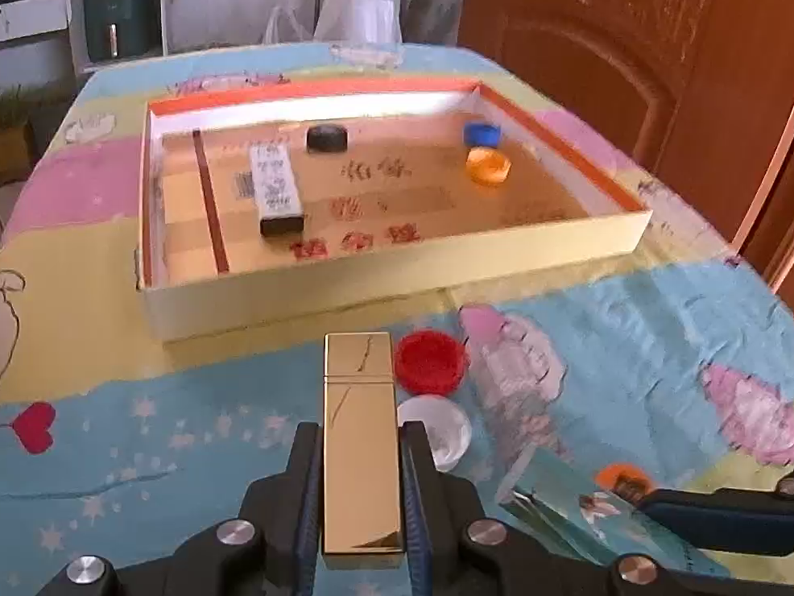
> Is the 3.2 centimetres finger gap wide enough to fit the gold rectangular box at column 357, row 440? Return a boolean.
True
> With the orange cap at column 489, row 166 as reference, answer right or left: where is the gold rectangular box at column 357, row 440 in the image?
Left
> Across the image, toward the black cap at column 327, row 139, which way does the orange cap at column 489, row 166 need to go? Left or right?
Left
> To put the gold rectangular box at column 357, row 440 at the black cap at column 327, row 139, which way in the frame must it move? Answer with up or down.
Up
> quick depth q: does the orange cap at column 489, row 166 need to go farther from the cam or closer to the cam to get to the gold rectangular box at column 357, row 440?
Closer
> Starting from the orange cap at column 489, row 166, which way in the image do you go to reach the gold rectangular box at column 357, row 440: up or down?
Down
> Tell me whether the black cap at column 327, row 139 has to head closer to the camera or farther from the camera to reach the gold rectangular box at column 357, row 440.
Closer
